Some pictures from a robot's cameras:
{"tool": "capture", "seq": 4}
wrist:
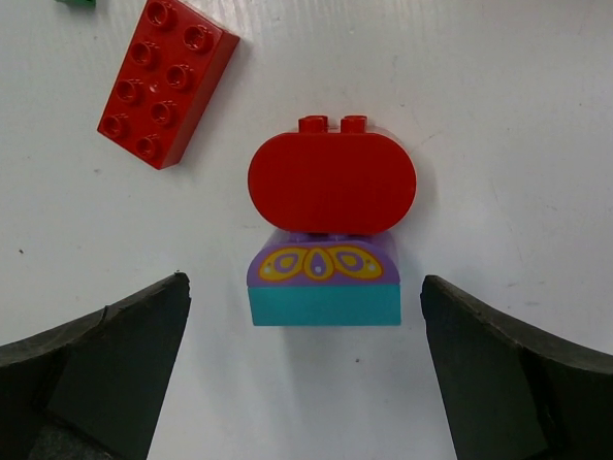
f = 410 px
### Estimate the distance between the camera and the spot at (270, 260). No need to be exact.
Approx. 166 millimeters

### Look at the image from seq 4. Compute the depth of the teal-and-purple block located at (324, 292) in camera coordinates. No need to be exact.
Approx. 166 millimeters

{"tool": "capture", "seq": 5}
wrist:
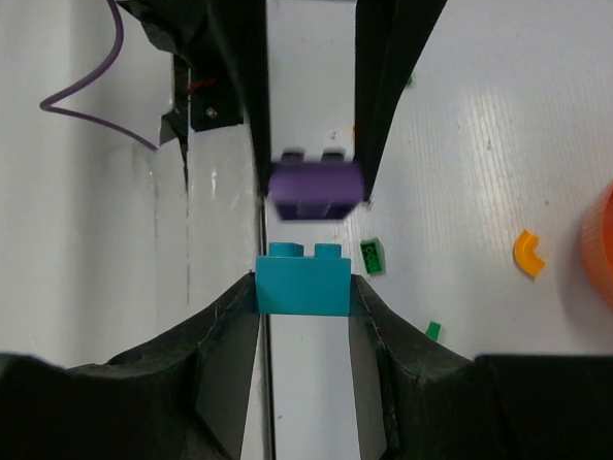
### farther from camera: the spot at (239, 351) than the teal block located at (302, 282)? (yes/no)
No

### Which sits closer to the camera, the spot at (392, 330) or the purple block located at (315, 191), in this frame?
The spot at (392, 330)

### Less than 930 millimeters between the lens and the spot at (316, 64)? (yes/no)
Yes

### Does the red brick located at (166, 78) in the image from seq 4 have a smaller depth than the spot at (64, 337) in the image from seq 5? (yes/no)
Yes

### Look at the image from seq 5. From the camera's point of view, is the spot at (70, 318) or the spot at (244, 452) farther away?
The spot at (70, 318)

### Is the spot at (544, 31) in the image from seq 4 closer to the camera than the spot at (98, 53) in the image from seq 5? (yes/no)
Yes

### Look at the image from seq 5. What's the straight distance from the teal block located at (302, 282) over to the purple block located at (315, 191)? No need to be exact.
Approx. 30 millimeters

